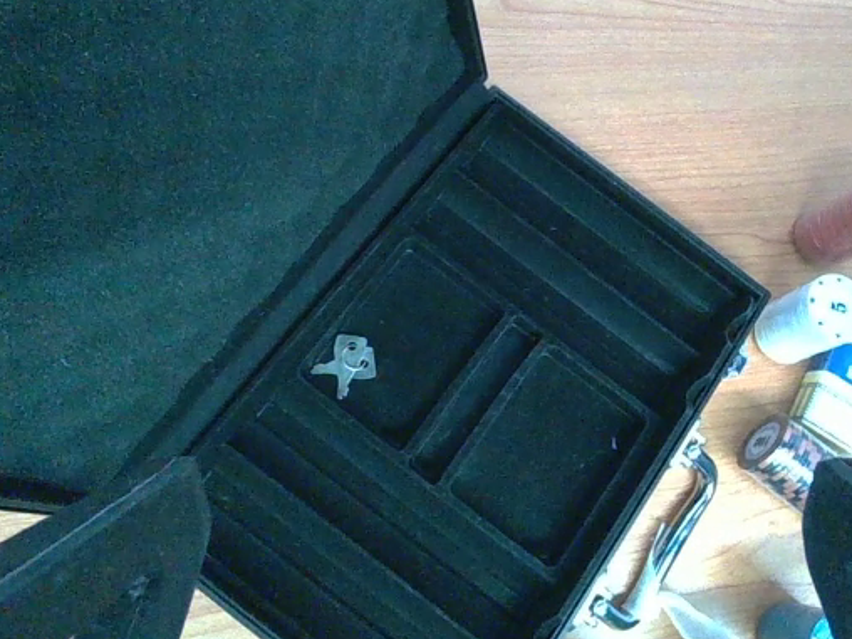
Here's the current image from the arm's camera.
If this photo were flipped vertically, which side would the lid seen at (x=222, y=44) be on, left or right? Left
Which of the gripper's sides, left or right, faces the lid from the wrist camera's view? Left
